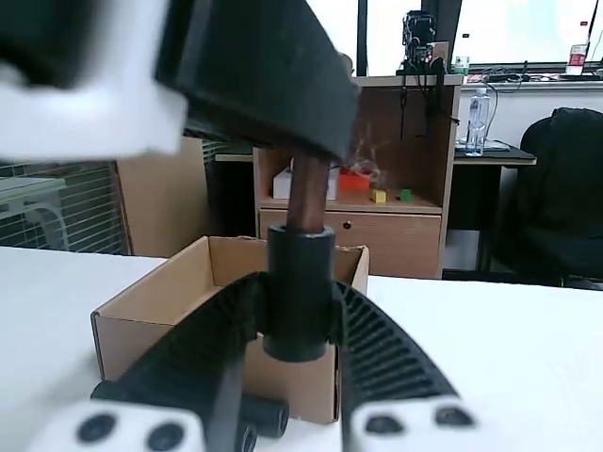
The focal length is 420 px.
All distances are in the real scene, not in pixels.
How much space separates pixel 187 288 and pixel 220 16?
0.359 m

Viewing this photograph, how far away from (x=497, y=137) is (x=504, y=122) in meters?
0.098

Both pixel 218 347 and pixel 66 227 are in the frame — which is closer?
pixel 218 347

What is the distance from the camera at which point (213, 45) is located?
0.225 ft

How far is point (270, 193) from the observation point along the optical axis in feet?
5.374

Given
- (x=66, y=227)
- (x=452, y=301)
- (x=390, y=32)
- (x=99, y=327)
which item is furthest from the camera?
(x=390, y=32)

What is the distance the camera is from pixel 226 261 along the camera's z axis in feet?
1.444

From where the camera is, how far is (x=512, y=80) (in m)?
2.671

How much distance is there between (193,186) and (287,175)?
38.7 cm

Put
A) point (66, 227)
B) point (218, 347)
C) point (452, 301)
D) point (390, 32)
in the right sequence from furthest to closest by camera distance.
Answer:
point (390, 32)
point (66, 227)
point (452, 301)
point (218, 347)

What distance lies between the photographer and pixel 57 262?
0.500 metres

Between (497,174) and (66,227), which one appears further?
(497,174)

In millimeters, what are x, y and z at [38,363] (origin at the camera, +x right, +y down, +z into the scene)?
(-195, 98, 306)

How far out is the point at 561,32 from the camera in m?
2.562

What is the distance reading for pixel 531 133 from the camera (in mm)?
2515

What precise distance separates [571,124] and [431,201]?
133.7 centimetres

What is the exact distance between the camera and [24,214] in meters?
1.045

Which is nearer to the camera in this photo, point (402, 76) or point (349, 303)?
point (349, 303)

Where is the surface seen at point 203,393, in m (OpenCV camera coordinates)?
(-0.021, 0.034, 0.086)

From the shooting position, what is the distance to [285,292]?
0.128m

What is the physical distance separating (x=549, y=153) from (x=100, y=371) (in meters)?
2.609

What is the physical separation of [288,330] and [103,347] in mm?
197

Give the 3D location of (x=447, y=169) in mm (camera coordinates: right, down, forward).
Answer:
(461, -189, 1426)
